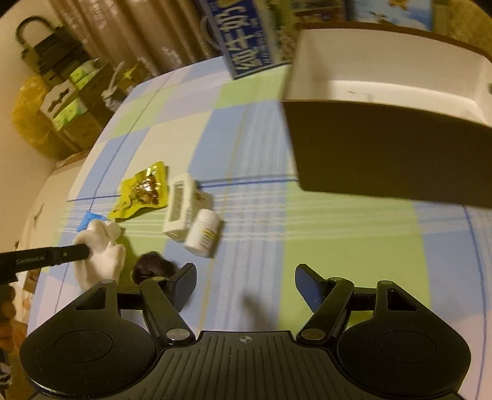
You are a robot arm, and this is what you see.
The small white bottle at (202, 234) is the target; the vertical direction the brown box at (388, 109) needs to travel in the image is down.
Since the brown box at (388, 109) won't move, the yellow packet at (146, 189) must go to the right in the image to meet it.
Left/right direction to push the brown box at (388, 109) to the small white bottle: left.
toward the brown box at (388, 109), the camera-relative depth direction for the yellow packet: closer
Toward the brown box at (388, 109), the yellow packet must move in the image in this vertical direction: up.
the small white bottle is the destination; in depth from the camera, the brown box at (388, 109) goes farther
